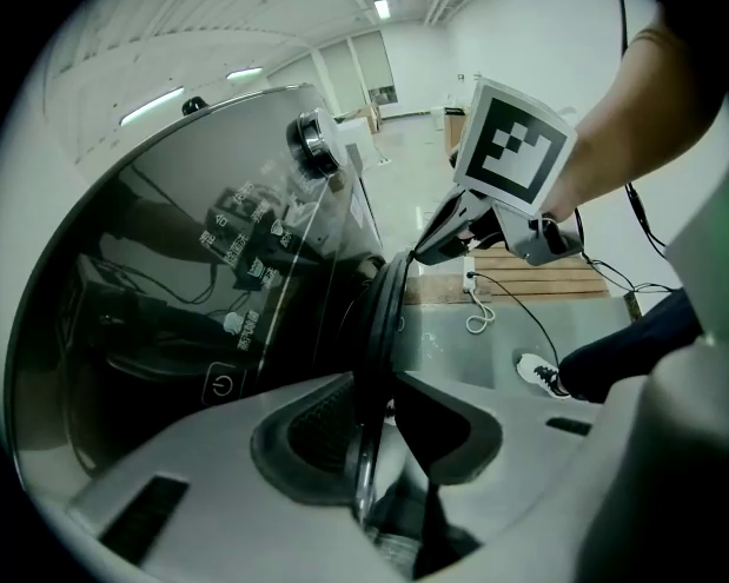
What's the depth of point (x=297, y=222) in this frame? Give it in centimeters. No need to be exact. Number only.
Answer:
11
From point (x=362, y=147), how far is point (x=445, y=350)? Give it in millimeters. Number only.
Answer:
3193
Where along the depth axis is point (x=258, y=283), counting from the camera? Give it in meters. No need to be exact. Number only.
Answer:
0.08
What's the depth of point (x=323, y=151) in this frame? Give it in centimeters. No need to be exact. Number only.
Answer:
12
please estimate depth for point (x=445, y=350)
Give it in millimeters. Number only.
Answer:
709
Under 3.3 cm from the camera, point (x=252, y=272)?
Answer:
Nope.
